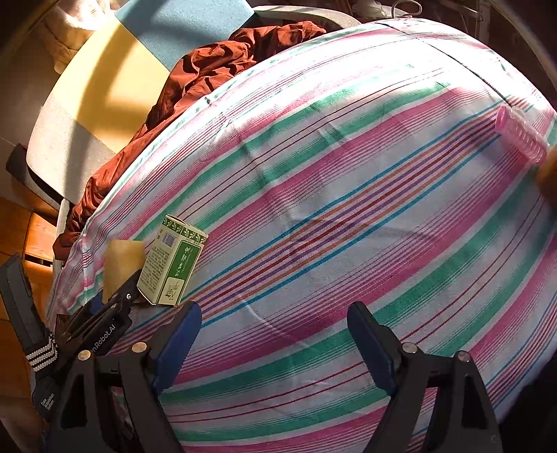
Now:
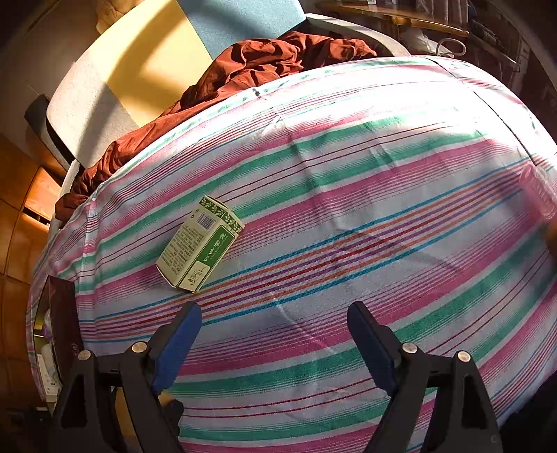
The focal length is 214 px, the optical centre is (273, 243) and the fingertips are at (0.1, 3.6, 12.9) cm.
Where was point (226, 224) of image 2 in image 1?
[187, 238]
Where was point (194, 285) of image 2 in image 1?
[173, 299]
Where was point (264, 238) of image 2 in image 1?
[226, 243]
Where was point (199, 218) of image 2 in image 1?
[164, 237]
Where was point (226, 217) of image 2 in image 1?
[185, 232]
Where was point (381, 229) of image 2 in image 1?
[337, 212]
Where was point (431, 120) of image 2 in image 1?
[383, 83]
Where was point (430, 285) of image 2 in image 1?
[402, 261]
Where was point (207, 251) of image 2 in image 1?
[176, 266]
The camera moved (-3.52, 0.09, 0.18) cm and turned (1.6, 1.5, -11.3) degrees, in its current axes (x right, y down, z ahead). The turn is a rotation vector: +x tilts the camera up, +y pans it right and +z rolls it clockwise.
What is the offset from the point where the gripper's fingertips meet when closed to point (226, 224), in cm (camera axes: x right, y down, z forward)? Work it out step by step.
In image 1: (187, 238)
Lens distortion: too large to triangulate
Depth ~ 15.5 cm
Right of the camera = (x - centre x) * depth / focal length = (226 - 273) * 15.5 / 214 = -3.4 cm
Down from the camera = (y - centre y) * depth / focal length = (224 - 243) * 15.5 / 214 = -1.4 cm
From the fingertips = (right, down, depth) - fingertips = (-3.4, -1.4, 15.5) - (0.1, 3.6, 12.9) = (-3.5, -5.0, 2.6) cm
Is that point where the fingertips would close? no
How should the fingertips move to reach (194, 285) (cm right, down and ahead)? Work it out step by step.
In image 1: (173, 299)
Lens distortion: too large to triangulate
Depth ~ 16.2 cm
Right of the camera ~ -6.4 cm
Down from the camera ~ 3.4 cm
From the fingertips = (right, down, depth) - fingertips = (-6.4, 3.4, 16.2) - (0.1, 3.6, 12.9) = (-6.5, -0.2, 3.3) cm
Is that point where the fingertips would close? no
